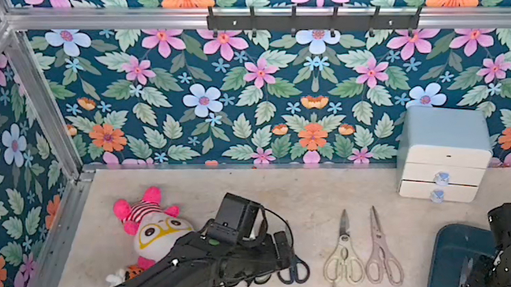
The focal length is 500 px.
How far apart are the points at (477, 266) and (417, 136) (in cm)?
35.3
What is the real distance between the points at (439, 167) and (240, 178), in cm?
47.0
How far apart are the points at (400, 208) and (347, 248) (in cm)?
18.3
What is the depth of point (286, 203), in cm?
116.3
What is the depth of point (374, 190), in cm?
119.0
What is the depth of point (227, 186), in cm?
120.1
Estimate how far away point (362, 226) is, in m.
1.117
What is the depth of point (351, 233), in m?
1.101
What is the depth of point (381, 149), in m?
1.235
